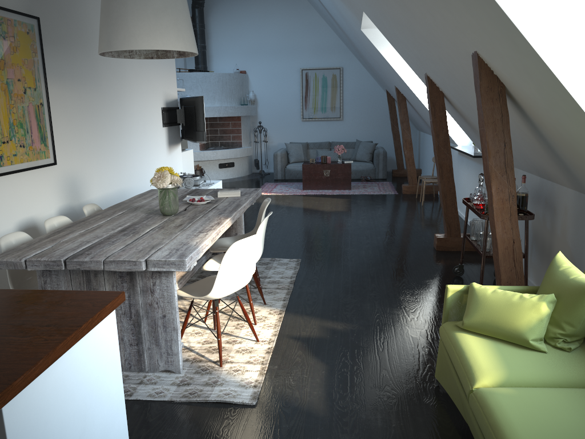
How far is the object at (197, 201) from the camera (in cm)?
428.9
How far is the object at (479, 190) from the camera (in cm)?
414.2
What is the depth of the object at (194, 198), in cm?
449.2
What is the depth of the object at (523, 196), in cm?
388.3
